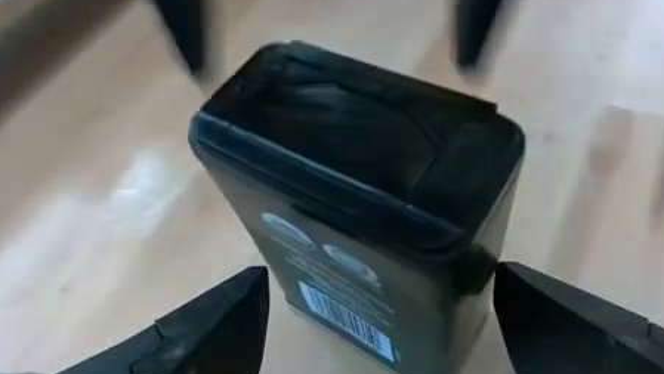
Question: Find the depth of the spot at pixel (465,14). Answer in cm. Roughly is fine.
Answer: Roughly 10 cm.

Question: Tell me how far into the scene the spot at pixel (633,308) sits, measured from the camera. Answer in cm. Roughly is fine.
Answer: Approximately 14 cm.

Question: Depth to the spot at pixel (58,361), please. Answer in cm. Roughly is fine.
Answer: Depth: 16 cm.

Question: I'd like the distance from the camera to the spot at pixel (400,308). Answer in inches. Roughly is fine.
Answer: 4 in or so.

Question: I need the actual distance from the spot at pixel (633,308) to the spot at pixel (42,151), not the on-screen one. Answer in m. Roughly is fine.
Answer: I get 0.24 m.

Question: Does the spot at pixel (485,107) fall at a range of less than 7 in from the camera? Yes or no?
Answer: Yes.

